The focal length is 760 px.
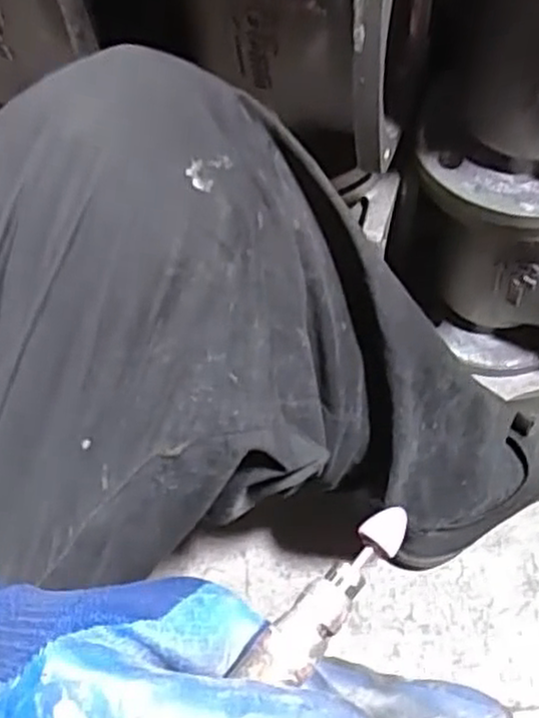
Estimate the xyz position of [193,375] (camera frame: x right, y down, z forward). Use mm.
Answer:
(-28, 7, 294)

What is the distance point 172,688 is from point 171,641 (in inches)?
0.93

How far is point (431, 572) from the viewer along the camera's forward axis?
600mm

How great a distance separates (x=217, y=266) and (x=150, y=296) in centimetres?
2.8

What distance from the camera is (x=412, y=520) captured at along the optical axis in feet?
1.58

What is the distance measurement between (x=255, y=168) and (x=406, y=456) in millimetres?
207

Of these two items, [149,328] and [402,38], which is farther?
[402,38]

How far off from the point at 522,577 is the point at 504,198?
297 millimetres

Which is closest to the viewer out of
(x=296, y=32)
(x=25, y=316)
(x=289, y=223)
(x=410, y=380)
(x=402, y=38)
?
(x=25, y=316)

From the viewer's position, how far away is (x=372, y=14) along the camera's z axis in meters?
0.43

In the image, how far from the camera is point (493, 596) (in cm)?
58.4

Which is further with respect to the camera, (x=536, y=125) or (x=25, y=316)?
(x=536, y=125)

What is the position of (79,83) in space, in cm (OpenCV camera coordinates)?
(-6.4, -9.3, 28.0)

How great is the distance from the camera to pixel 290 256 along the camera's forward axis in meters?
0.30

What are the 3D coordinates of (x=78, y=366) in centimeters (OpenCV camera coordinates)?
(-6.5, 0.4, 26.7)

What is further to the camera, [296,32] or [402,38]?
[402,38]

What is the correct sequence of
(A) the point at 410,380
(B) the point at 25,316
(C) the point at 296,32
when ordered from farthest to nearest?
(C) the point at 296,32
(A) the point at 410,380
(B) the point at 25,316

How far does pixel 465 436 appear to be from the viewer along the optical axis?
0.45 metres

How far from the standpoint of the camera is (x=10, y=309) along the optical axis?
0.855ft

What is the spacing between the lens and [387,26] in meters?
0.45

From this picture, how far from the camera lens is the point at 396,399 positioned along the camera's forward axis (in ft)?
1.30

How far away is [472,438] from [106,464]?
10.06 inches

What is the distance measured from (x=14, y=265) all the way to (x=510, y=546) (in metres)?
0.48
